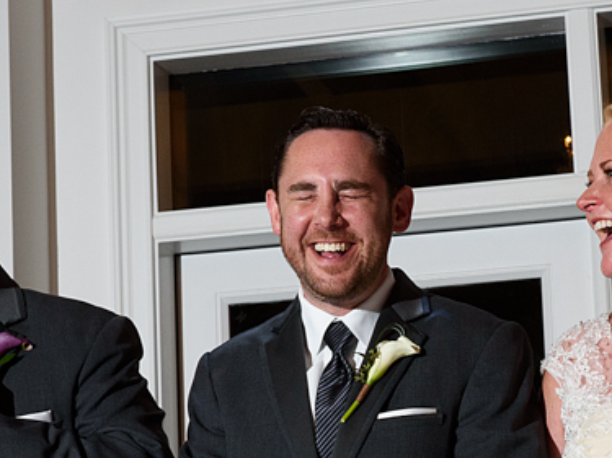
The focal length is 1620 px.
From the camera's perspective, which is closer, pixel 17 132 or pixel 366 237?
pixel 366 237

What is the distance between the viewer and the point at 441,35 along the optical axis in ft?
14.4

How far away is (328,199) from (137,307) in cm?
188

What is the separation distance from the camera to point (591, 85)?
421cm

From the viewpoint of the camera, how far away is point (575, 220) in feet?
14.1

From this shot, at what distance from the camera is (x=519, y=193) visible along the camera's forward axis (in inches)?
166

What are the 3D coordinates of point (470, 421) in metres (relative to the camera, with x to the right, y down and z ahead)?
(0.25, 0.29, 2.45)

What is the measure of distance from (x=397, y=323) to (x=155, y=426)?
1.41ft

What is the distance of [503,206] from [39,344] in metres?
1.86

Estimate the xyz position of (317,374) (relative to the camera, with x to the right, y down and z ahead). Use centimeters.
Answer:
(2, 23, 255)

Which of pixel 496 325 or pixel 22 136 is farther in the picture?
pixel 22 136

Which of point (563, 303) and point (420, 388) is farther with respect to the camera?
point (563, 303)

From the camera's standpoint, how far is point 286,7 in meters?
4.38

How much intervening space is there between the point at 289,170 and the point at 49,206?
1.92 m

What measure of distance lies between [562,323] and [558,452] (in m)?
1.51

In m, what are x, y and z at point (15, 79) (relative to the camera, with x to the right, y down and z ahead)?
(-0.77, -0.40, 4.33)

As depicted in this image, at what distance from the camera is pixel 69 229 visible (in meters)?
4.41

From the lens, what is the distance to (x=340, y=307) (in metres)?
2.57

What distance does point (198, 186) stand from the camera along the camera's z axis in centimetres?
451

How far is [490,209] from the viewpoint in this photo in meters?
4.21

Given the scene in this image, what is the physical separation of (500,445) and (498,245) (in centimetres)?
194
